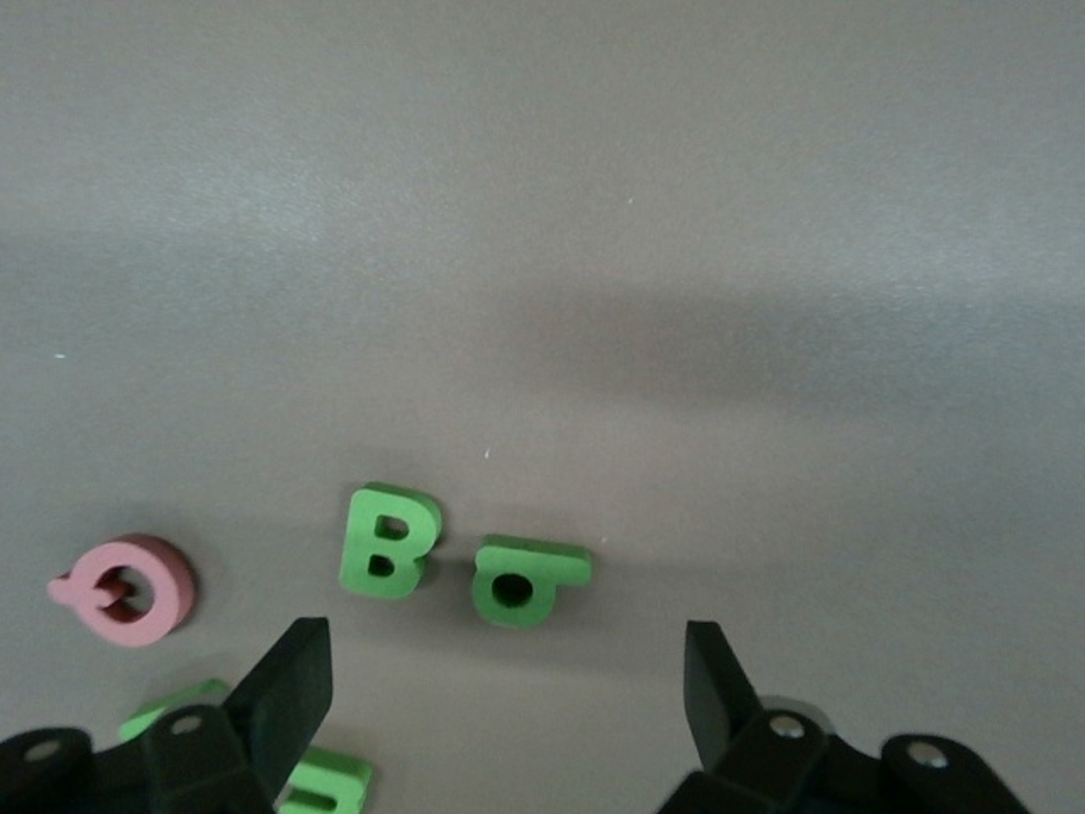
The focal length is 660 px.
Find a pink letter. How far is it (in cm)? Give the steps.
Location: (126, 587)
Edges: (88, 625), (176, 551)
Size in the image = sqrt((176 - 88)^2 + (625 - 551)^2) = 115 px
True size ≈ 3.4 cm
Depth = focal length * true size / size in the image = 660 * 3.4 / 115 = 19.5 cm
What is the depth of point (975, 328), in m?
0.177
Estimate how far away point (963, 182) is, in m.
0.170
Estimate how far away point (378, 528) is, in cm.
18.8
